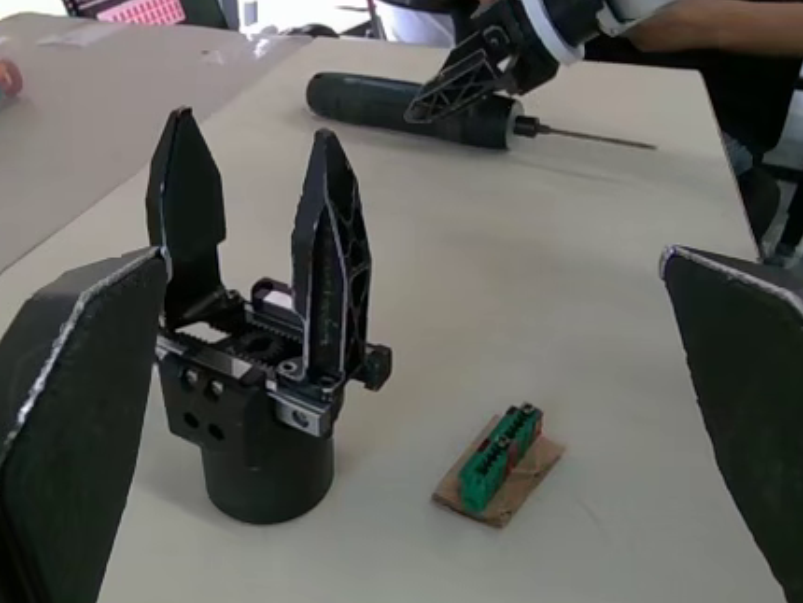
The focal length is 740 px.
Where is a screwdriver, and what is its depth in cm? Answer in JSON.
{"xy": [350, 98], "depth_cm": 58.1}
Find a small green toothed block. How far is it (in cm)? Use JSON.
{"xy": [482, 475], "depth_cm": 26.4}
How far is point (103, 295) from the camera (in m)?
0.080
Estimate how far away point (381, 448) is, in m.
0.292
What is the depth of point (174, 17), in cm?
113.9
